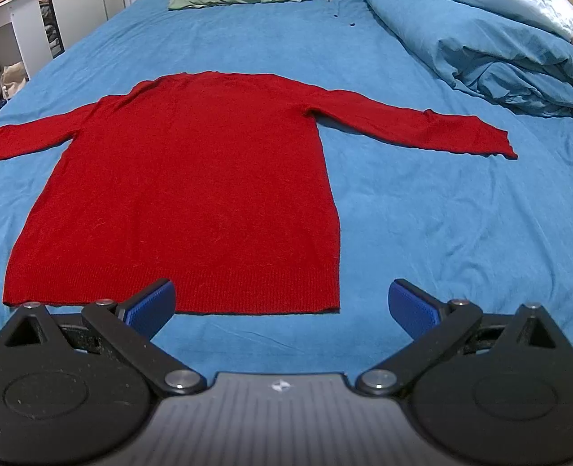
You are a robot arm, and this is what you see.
Question: Tell me the distance from the camera to the surface at (365, 275). Report lengths in mm. Answer in a sentence.
Answer: From where the picture was taken, the surface at (365, 275) is about 360 mm away.

Question: Say the depth of the surface at (444, 2). Report lengths in mm. Answer in a sentence.
Answer: The picture puts the surface at (444, 2) at a depth of 657 mm.

Question: Please tell me the depth of the surface at (62, 284) as seen from the camera. Report lengths in mm. Answer in a sentence.
Answer: Seen from the camera, the surface at (62, 284) lies at a depth of 345 mm.

